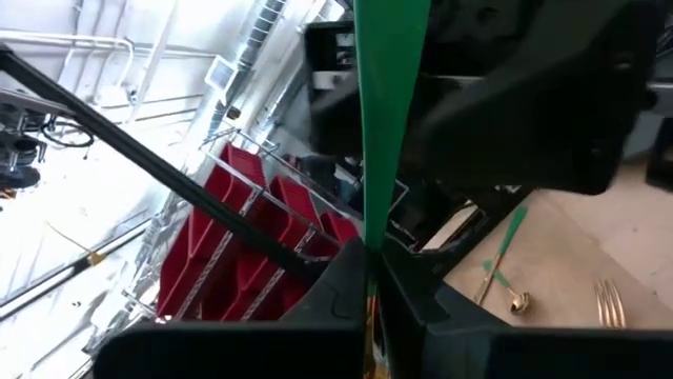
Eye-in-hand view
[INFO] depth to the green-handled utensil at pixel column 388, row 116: 0.3 feet.
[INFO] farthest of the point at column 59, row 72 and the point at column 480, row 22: The point at column 59, row 72.
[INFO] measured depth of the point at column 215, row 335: 0.1 feet.
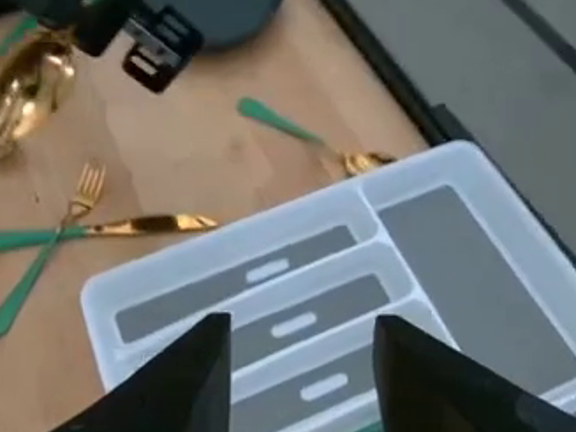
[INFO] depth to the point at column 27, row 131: 2.0 feet.
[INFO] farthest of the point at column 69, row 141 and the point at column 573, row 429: The point at column 69, row 141.
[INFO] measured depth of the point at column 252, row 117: 2.1 feet.
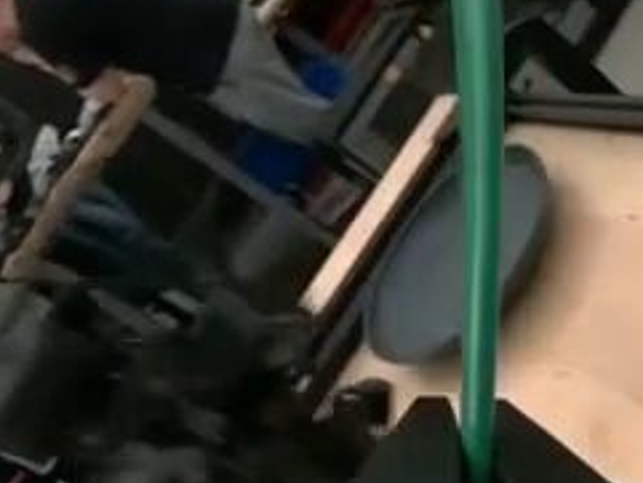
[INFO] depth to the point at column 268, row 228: 10.1 feet.
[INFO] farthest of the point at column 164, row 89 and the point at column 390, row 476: The point at column 164, row 89.
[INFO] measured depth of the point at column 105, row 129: 8.5 feet.
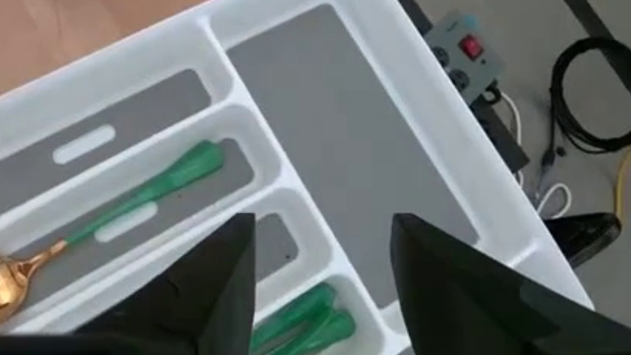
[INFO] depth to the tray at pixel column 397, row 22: 1.1 feet.
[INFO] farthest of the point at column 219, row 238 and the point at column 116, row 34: The point at column 116, row 34.
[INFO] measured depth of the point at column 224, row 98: 1.0 feet.
